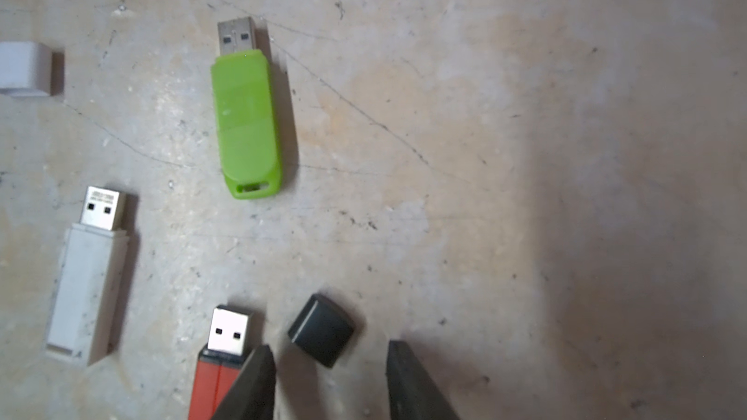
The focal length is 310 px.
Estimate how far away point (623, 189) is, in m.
0.100
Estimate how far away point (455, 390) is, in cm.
10.0
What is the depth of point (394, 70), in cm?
10.6
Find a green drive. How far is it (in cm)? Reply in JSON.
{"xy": [247, 121], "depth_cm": 9.9}
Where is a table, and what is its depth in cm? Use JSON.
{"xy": [554, 159], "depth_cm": 10.1}
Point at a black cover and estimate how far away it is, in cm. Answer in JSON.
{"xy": [322, 336], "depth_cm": 9.8}
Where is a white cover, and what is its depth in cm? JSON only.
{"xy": [21, 68], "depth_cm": 10.8}
